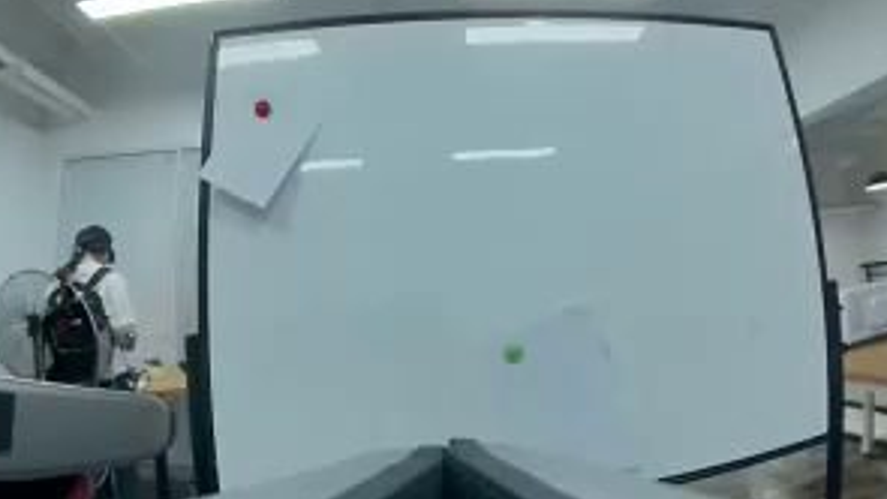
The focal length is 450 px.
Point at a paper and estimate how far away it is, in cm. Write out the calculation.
Position in the image: (251, 157)
Opposite edges: (229, 193), (276, 99)
Apparent span = sqrt((276 - 229)**2 + (193 - 99)**2) = 105 px
Actual span ~ 18.0 cm
Distance from the camera = focal length * actual span / apparent span = 450 * 18.0 / 105 = 77.1 cm
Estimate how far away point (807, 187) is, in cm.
76.3
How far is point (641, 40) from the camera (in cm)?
80.1
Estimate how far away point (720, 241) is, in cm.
73.6
